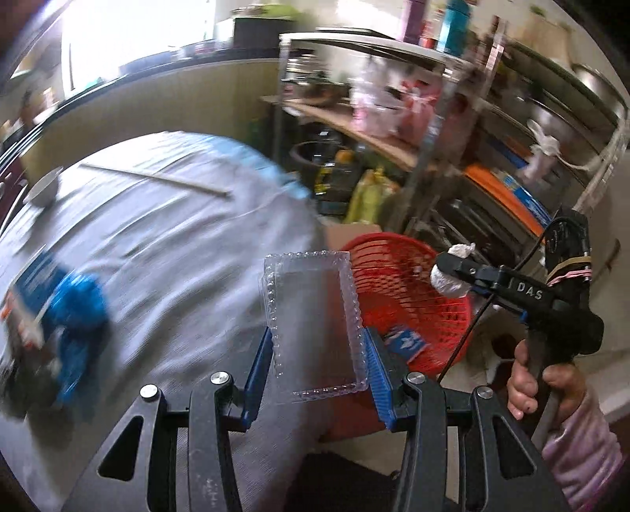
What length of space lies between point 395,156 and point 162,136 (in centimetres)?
59.0

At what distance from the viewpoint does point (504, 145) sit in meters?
0.46

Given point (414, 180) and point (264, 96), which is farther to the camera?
point (264, 96)

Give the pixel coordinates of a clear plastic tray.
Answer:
[315,319]

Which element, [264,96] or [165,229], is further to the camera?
[264,96]

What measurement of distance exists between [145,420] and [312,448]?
166 millimetres

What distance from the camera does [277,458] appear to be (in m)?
0.15

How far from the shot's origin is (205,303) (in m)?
0.22

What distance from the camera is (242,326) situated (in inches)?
8.20

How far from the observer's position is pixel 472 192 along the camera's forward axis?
0.76 meters

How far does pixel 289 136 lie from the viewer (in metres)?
1.09

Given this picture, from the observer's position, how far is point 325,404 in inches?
7.43

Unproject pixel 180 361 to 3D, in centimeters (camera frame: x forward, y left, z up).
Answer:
(18.0, 11.9, -8.1)

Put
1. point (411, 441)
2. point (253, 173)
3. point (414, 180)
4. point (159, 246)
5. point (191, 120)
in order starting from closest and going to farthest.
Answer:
point (411, 441) < point (159, 246) < point (253, 173) < point (414, 180) < point (191, 120)

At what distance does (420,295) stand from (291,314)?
15.28 inches

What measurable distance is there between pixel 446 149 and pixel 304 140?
0.83 m

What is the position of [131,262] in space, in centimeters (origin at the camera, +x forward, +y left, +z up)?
(23.1, 22.1, 1.0)

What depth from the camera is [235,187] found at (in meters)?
0.33
